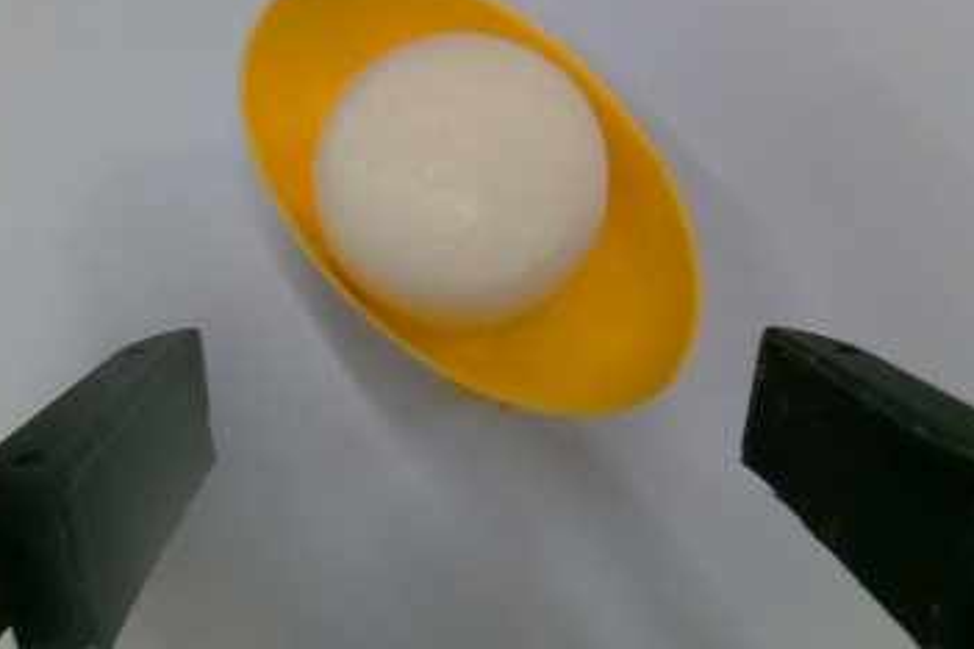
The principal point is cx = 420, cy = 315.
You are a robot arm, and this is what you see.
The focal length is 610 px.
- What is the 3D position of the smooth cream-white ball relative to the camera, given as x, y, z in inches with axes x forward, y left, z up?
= (5.2, -0.3, 1.3)
